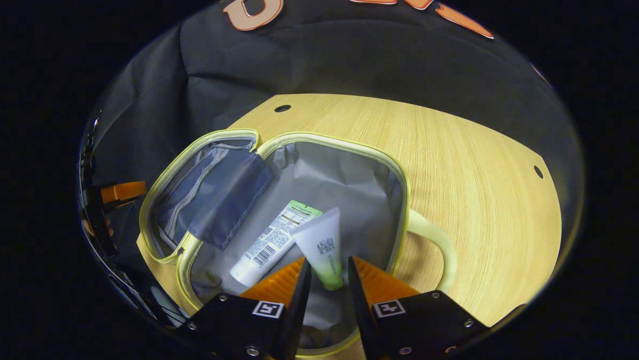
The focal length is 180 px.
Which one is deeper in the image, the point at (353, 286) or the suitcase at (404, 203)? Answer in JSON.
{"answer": "suitcase at (404, 203)"}
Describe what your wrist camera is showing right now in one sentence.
Two gripper fingers with orange inner faces reach toward pale tubes in an open, yellow-trimmed case with a grey lining, on a wooden table.
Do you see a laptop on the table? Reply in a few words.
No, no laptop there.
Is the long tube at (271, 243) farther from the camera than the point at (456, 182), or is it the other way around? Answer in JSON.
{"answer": "point at (456, 182)"}
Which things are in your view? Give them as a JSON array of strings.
["open case with yellow trim", "white and green tube", "pale tube with printed label", "wooden table", "black and orange gripper fingers", "dark fabric"]
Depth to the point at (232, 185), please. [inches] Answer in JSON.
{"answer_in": 7.3}
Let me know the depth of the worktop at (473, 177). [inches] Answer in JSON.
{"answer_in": 8.8}
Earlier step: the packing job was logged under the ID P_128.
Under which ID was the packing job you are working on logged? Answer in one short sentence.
The packing job was logged under P_128.
